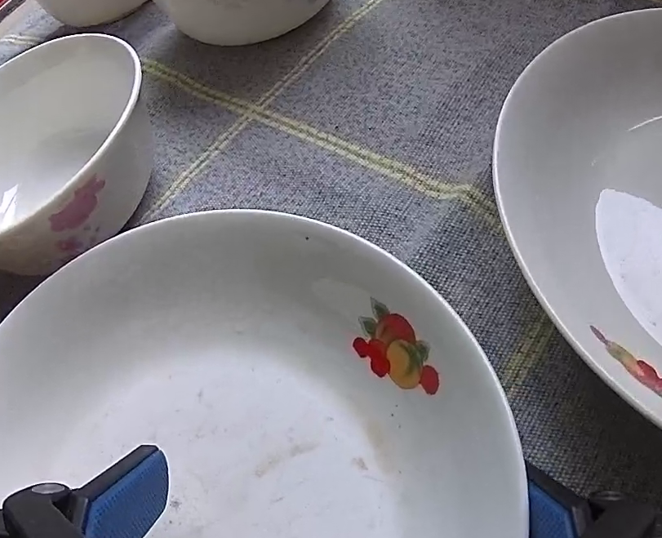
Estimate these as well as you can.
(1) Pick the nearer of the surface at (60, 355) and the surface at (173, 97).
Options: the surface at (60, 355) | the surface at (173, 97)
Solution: the surface at (60, 355)
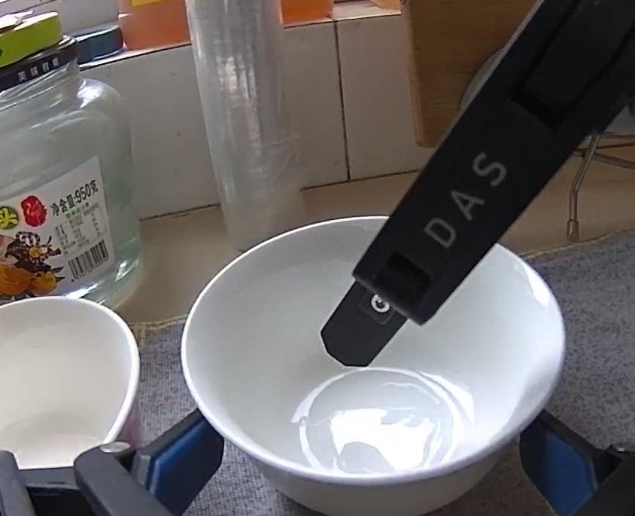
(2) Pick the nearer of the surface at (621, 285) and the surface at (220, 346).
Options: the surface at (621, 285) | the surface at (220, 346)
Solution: the surface at (220, 346)
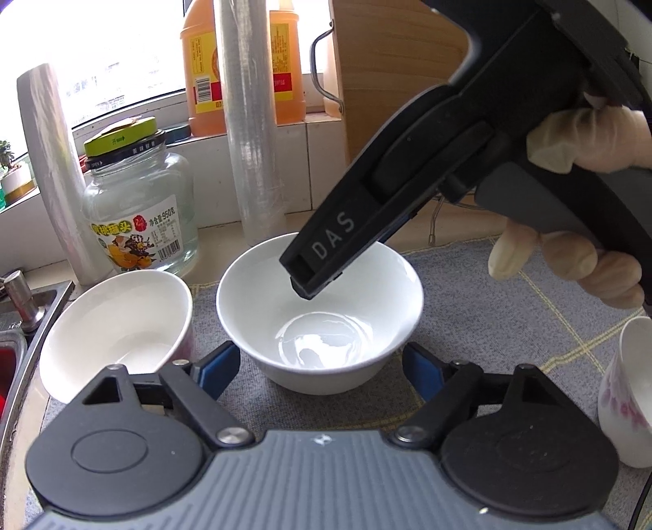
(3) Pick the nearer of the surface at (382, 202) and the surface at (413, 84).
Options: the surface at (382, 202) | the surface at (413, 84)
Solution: the surface at (382, 202)
